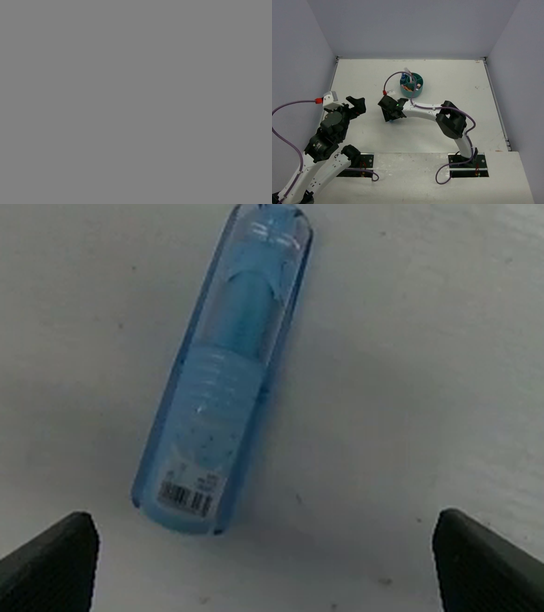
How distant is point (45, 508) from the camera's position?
0.652 ft

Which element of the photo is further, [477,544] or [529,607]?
[477,544]

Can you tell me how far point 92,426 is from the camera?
192 mm

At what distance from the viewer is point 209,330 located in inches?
6.82

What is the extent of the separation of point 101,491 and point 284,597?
57 mm

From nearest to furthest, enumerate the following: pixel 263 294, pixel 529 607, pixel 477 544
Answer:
pixel 529 607 < pixel 477 544 < pixel 263 294

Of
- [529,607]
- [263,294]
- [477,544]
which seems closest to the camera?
[529,607]

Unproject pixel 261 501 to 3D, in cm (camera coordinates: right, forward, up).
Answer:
(-0.3, 19.3, -2.5)

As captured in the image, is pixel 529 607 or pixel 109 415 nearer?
pixel 529 607

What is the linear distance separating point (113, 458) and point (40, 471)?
0.021 metres

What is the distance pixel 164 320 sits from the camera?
0.604 feet

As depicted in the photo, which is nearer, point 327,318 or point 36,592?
point 36,592

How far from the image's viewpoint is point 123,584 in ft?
0.665

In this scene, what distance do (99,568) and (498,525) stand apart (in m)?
0.108

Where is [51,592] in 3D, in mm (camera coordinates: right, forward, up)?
(-36, 117, -30)

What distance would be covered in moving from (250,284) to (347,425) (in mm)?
44

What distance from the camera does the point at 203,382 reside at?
0.175 m

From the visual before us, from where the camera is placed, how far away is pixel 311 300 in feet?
0.591

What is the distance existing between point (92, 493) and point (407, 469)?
0.275 ft

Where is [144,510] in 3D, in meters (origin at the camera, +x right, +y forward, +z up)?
(-0.032, 0.184, -0.026)

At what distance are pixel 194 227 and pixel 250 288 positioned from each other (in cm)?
2.3

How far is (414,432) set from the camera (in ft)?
0.613

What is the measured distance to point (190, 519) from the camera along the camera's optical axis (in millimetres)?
182
